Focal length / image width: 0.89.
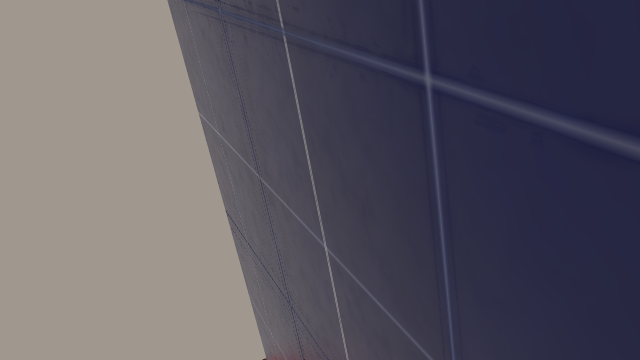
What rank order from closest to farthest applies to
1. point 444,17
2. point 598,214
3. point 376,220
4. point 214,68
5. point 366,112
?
point 598,214, point 444,17, point 366,112, point 376,220, point 214,68

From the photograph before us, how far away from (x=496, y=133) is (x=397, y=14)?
117 millimetres

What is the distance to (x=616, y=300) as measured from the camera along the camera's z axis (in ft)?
0.96

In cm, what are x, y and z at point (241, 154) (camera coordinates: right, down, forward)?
(-14.7, -4.8, 107.2)

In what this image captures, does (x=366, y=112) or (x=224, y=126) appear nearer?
(x=366, y=112)

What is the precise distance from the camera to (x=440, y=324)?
1.639 ft

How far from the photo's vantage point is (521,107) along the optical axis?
1.023 ft

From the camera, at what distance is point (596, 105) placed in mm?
264

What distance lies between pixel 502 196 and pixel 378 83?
0.15m

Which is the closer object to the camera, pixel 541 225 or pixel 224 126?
pixel 541 225

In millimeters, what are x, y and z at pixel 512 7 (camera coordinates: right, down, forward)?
(98, -88, 294)

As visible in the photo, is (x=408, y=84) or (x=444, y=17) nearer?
(x=444, y=17)

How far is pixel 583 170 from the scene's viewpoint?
285mm

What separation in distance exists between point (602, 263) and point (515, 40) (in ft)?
0.40

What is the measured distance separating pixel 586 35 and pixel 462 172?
14.6cm

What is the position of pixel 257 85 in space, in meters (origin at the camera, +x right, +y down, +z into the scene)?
(-0.088, -0.133, 0.806)

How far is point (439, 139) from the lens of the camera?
0.40 meters

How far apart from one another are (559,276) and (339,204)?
0.34m

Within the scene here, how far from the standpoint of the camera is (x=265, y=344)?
165.2 centimetres

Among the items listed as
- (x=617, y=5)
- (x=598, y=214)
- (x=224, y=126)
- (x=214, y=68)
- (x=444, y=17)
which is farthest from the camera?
(x=224, y=126)

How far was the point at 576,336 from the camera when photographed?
33.2 centimetres

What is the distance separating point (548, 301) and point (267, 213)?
2.363 feet

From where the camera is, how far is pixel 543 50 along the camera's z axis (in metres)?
0.28
